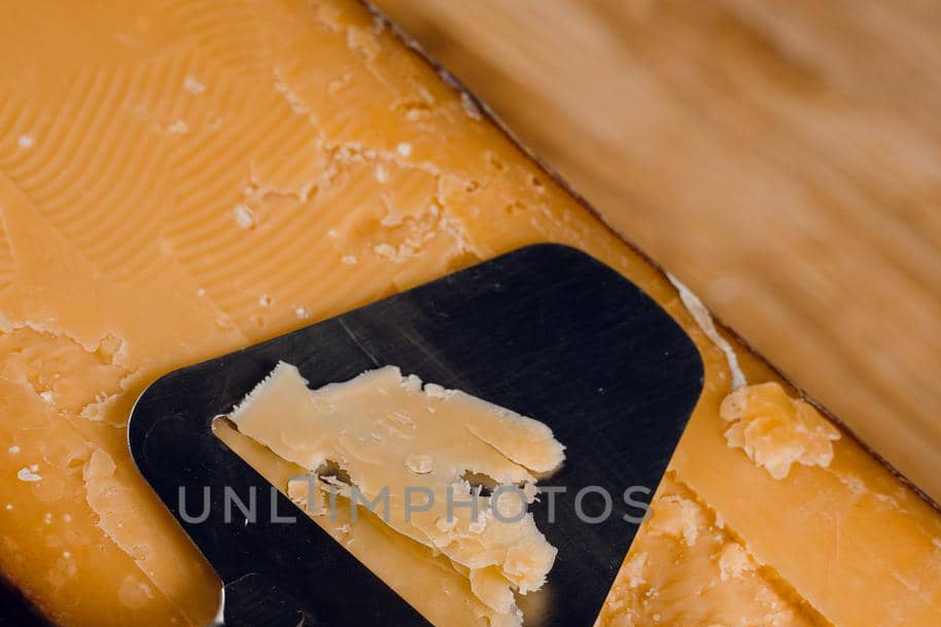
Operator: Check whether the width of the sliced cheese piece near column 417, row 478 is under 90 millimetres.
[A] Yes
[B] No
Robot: A
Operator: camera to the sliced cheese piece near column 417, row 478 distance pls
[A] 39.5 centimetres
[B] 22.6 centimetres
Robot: B
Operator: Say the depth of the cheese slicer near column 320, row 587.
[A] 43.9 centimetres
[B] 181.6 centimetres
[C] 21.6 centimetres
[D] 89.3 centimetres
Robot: C
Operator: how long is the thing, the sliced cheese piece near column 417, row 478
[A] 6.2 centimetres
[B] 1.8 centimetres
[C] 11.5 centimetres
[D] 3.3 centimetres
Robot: A
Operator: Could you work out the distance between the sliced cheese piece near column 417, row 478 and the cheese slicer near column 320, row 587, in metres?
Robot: 0.027 metres.
